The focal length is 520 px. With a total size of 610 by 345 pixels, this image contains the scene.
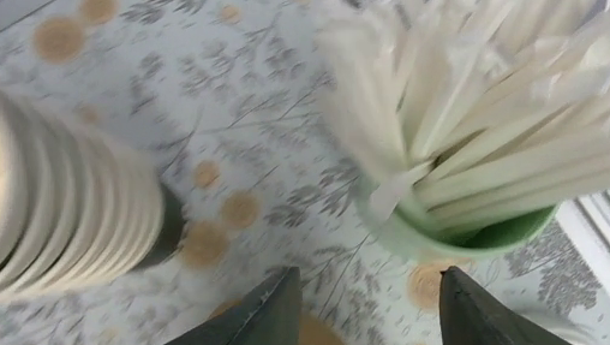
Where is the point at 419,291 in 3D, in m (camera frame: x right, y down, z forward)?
(0.089, 0.092, 0.389)

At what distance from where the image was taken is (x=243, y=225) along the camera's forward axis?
411 millimetres

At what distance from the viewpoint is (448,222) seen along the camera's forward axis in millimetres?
296

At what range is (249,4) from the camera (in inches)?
17.52

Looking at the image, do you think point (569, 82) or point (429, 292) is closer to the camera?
point (569, 82)

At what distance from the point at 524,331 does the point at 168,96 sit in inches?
15.21

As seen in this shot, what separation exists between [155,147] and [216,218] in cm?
7.5

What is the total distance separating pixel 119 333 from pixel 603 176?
35.3cm

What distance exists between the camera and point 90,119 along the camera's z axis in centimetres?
43.7

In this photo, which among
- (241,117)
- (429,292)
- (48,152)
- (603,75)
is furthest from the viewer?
(241,117)

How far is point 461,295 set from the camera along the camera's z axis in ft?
0.365

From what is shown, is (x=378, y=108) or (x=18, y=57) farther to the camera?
(x=18, y=57)

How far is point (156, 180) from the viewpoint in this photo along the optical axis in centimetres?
31.6

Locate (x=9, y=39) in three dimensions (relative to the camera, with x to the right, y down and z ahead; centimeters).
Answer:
(-23.4, -10.5, 45.5)

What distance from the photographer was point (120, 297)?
408 mm

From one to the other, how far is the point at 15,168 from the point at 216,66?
275mm

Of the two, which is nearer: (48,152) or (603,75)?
(603,75)

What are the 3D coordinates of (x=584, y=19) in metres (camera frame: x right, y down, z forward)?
(0.113, -0.062, 0.203)

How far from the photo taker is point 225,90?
433 millimetres

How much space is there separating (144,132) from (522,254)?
1.027 ft

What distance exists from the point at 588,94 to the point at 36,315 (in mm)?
406

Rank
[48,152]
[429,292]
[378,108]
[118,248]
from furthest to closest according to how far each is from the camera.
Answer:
[429,292]
[118,248]
[378,108]
[48,152]

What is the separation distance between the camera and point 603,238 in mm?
390
